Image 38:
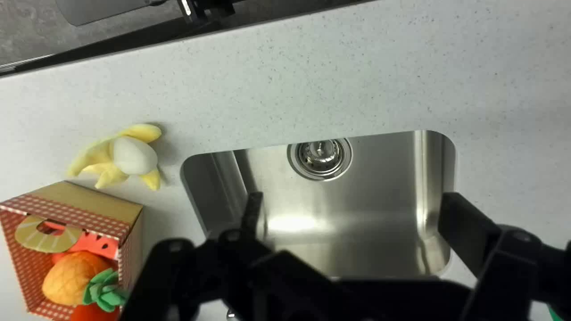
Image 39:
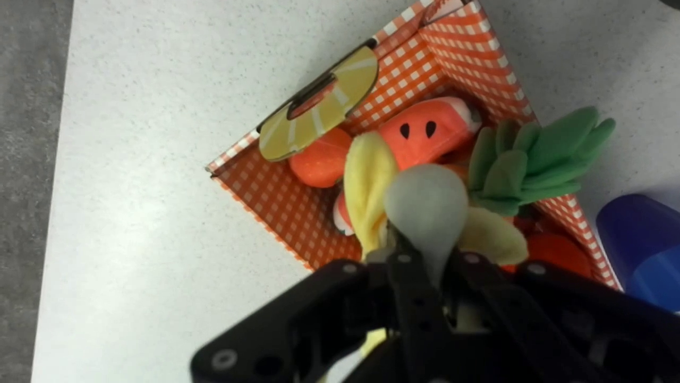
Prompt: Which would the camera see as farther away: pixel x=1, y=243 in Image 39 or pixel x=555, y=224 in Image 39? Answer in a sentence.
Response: It would be pixel x=1, y=243 in Image 39.

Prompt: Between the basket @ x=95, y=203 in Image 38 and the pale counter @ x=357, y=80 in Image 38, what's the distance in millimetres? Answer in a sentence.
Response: My estimate is 421mm.

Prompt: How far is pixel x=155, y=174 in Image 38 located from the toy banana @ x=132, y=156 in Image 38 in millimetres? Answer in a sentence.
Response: The distance is about 55mm.

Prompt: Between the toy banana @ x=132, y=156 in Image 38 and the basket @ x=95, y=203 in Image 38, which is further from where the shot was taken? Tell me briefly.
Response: Probably the basket.

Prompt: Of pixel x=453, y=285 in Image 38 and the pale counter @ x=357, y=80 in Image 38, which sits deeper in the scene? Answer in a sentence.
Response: The pale counter @ x=357, y=80 in Image 38 is the more distant one.

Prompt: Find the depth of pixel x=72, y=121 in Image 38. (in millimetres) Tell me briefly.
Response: About 470mm.

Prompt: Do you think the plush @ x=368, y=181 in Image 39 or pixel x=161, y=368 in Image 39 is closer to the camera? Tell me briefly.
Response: The plush @ x=368, y=181 in Image 39, by the look of it.

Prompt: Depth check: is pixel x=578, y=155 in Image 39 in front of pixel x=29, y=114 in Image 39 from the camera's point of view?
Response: Yes

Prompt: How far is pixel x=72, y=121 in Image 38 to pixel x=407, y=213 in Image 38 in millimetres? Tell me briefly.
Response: 576mm or so.

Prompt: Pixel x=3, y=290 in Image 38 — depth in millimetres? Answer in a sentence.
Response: It's 715mm away.

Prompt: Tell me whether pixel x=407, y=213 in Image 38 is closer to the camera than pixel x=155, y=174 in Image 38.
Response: No

